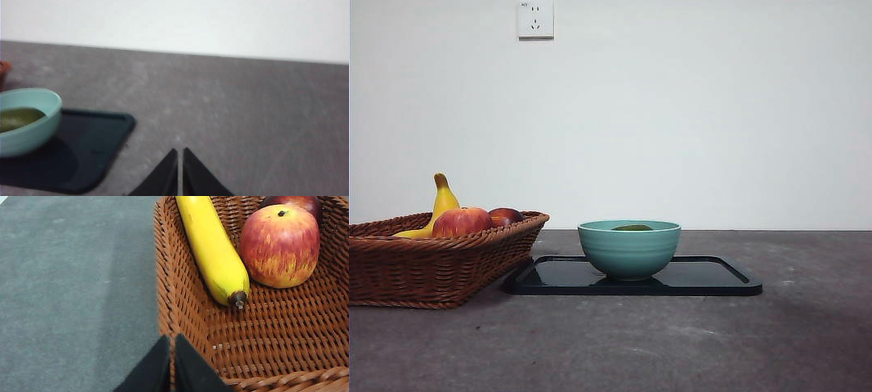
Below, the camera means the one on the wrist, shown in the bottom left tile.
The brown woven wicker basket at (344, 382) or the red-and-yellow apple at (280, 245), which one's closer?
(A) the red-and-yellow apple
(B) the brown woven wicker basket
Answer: (B)
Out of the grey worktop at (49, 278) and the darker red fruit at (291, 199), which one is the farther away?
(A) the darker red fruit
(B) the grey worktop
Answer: (B)
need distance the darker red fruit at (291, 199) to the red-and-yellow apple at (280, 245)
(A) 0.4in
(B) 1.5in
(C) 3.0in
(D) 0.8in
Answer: (C)
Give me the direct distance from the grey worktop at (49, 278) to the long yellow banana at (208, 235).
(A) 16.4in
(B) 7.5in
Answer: (B)
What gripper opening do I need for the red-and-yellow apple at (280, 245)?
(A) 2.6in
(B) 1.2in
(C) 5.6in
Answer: (A)
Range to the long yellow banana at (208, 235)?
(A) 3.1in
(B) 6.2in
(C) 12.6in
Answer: (C)
